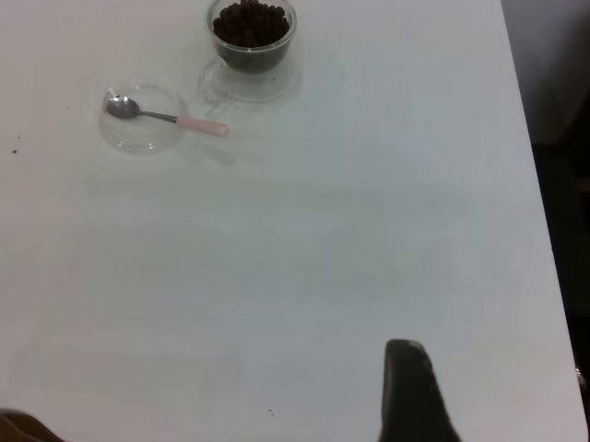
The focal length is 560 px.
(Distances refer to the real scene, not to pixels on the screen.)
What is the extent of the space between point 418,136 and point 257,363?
28.4cm

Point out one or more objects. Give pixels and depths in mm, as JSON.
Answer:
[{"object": "pink spoon", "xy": [166, 117], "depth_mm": 575}, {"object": "cup lid", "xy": [140, 120], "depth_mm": 573}, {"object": "coffee cup", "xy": [251, 41], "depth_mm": 532}, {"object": "coffee beans", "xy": [249, 23], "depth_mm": 535}]

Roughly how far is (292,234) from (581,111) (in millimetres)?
527

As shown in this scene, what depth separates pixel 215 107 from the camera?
23.04 inches

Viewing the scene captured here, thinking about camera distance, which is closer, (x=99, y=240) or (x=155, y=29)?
(x=99, y=240)

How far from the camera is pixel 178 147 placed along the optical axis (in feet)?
1.835

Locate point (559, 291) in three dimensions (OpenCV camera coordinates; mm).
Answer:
(237, 58, 499)

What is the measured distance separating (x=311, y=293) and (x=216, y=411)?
0.410ft

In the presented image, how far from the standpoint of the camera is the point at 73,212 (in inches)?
20.45

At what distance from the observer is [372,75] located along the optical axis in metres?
0.613

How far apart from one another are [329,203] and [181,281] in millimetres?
157

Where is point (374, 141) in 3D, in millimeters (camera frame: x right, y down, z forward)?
(86, -87, 571)

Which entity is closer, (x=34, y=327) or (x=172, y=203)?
(x=34, y=327)

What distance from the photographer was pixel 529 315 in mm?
486

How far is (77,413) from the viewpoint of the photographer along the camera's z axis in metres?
0.433

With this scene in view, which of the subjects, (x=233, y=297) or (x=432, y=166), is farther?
(x=432, y=166)

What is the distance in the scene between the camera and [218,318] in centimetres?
47.4

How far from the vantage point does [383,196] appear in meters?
0.540
